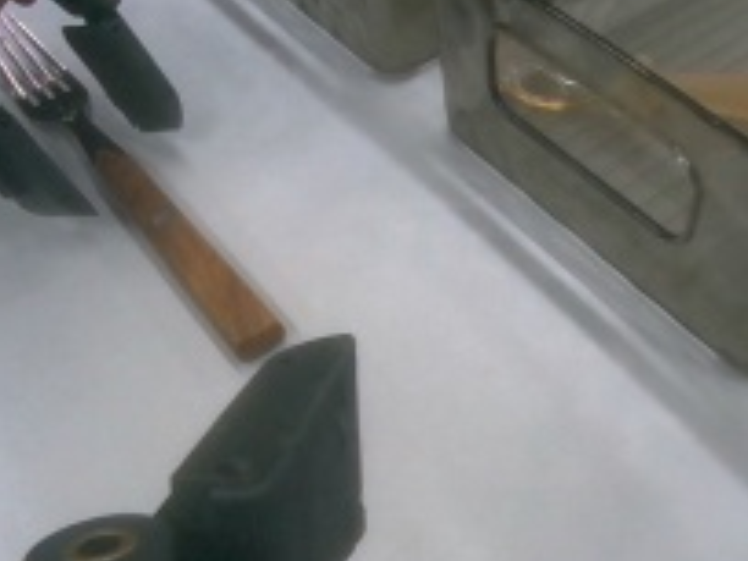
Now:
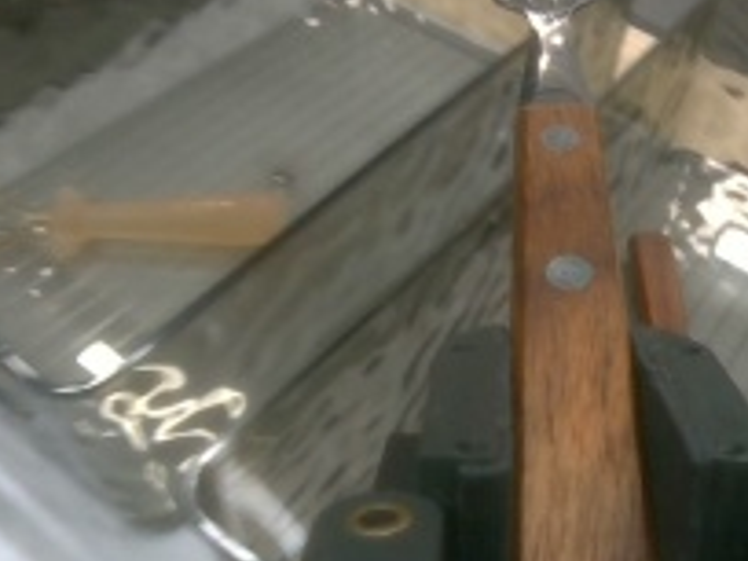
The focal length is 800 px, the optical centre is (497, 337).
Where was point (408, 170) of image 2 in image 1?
out of view
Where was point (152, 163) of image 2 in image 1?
[695, 46]
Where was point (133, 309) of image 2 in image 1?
hidden
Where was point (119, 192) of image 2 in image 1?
[668, 70]
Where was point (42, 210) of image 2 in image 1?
hidden
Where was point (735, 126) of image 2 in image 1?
out of view
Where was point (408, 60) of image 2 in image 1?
out of view
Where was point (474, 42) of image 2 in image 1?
out of view
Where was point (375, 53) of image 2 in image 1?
out of view
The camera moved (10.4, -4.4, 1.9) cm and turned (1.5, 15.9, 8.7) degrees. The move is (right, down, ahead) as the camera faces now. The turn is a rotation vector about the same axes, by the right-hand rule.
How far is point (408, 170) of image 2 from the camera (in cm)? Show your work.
In image 1: out of view, so can't triangulate
Depth by eye ≈ 22.9 cm
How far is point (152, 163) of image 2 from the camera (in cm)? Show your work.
In image 1: (695, 46)
Lens distortion: small
Corrected for the turn = (695, 46) rotated by (-1.5, -15.9, -8.7) degrees = (426, 66)
Shift in x = 426 − 152 = 274 px
Pixels from centre = 426 − 497 = -71 px
Depth = (focal length × move right − pixels from centre × move ahead) / shift = (800 × 10.4 − (-71) × 1.9) / 274 = (8320 − (-134.9)) / 274 = 8454.9 / 274 = 30.9 cm
